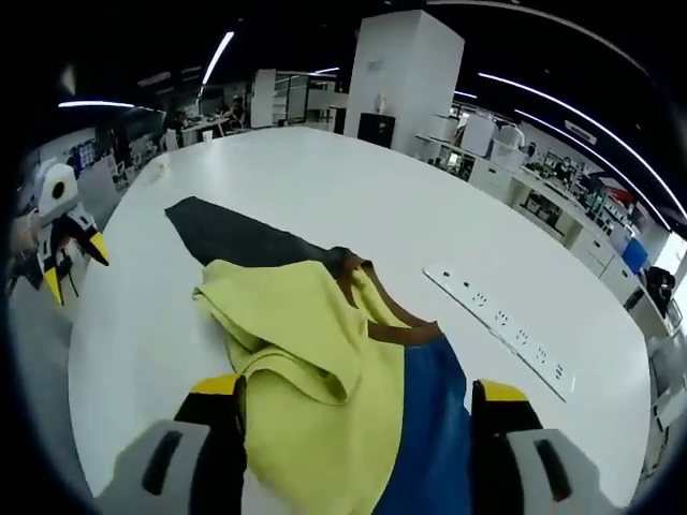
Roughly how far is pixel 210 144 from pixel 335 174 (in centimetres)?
101.2

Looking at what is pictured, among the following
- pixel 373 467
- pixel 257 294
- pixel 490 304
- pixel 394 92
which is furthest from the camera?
pixel 394 92

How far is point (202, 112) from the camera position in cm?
340.4

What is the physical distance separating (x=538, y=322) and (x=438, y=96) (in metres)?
3.001

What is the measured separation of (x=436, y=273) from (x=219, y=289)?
27.9 centimetres

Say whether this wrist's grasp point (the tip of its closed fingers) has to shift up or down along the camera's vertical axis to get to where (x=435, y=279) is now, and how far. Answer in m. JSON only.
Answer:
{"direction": "up", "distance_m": 0.049}

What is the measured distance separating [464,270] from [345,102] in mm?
3366

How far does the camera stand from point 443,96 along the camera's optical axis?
2060 mm

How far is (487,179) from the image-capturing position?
1.653 meters

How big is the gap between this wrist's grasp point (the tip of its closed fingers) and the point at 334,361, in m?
0.047

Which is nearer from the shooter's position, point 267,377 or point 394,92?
point 267,377

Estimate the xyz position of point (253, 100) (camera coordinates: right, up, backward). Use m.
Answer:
(-2.624, 4.510, -4.084)

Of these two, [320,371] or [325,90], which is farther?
[325,90]

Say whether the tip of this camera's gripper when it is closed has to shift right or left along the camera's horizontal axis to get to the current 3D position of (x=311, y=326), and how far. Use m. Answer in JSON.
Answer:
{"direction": "left", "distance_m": 0.047}

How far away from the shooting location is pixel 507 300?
292 millimetres

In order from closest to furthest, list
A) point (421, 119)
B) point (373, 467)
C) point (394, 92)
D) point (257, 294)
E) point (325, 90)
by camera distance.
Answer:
1. point (373, 467)
2. point (257, 294)
3. point (394, 92)
4. point (421, 119)
5. point (325, 90)

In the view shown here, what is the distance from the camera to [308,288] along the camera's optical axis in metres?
0.204

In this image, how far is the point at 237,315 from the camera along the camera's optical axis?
0.165 metres

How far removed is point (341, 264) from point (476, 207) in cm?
49.5

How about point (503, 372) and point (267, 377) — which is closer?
point (267, 377)

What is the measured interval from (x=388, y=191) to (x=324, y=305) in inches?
16.41

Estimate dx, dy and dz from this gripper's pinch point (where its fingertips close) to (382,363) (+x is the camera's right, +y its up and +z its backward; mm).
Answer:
(14, -27, -71)

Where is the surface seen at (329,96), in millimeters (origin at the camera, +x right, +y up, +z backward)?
(-711, 4764, -4596)

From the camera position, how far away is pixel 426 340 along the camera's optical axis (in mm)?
215

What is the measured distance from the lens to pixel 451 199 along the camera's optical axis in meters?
0.575

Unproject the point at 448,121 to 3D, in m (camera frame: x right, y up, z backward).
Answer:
(0.936, 1.558, -1.770)

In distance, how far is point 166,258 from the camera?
0.266 meters
